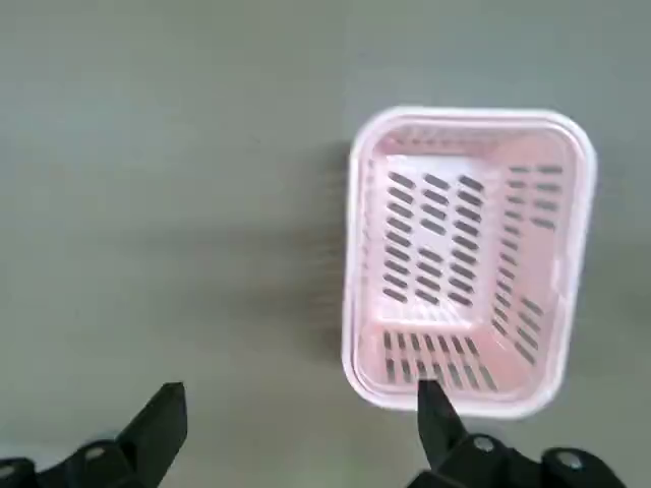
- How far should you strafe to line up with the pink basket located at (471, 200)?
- 182 millimetres right or so.
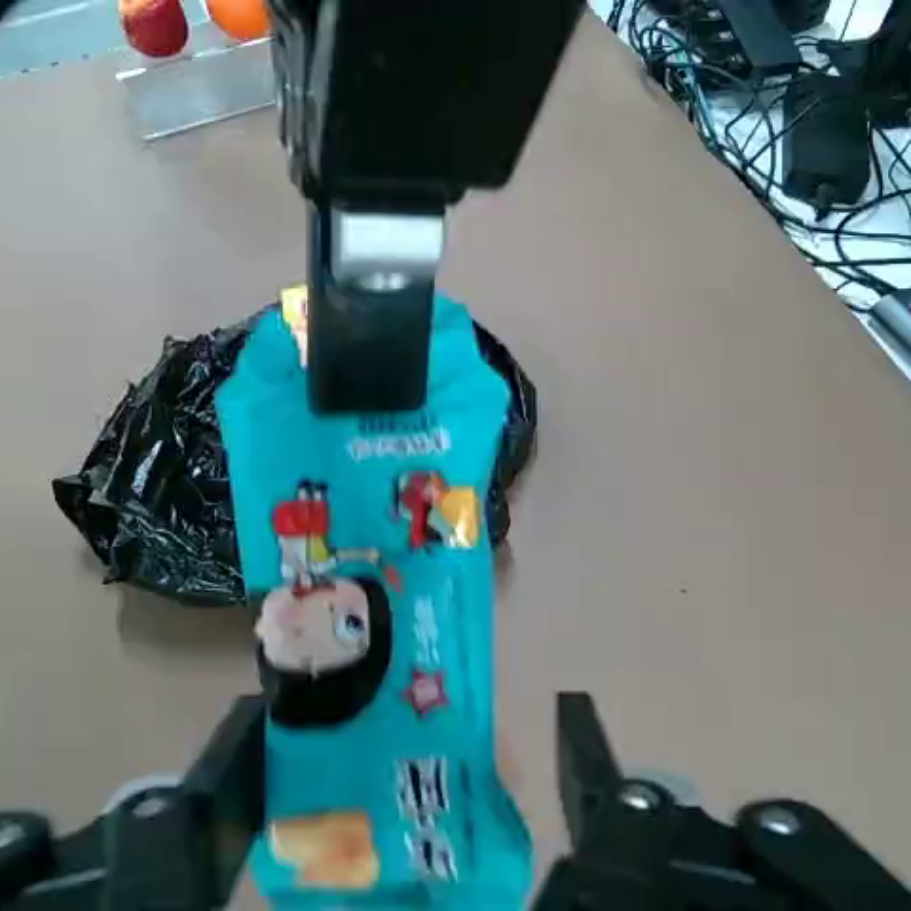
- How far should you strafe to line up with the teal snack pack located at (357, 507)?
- 12 millimetres left or so.
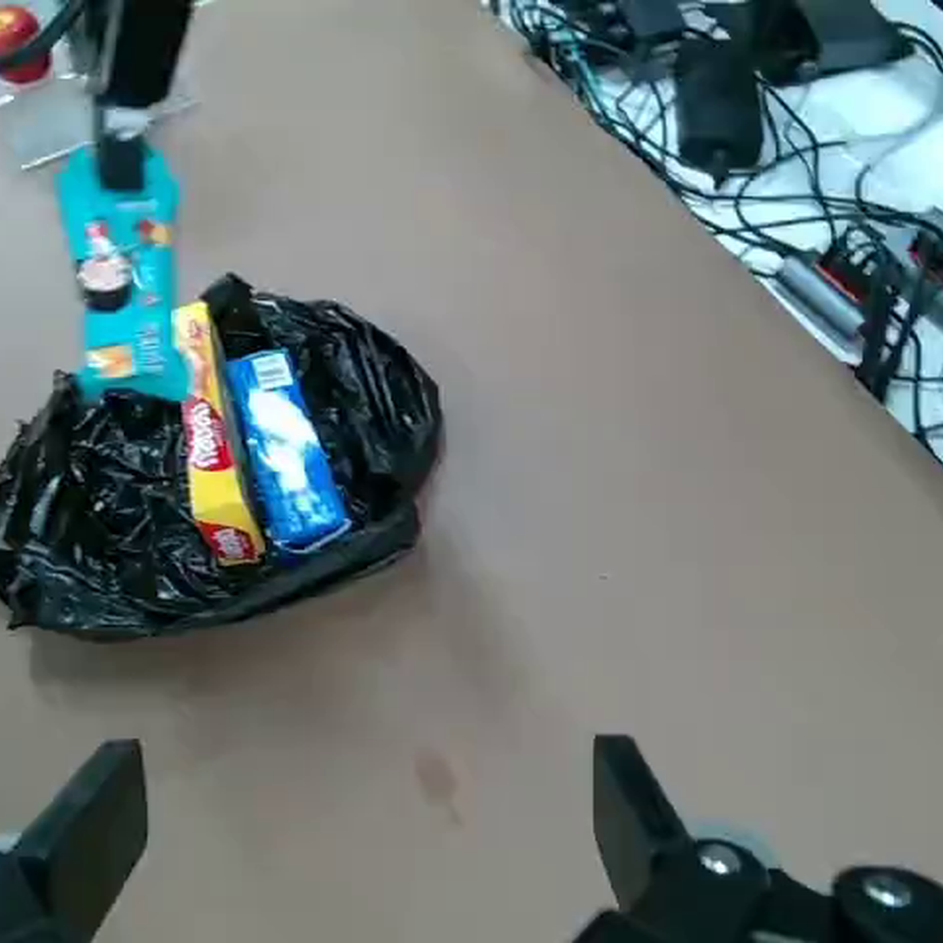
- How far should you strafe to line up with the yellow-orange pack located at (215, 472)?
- 142 millimetres left or so.
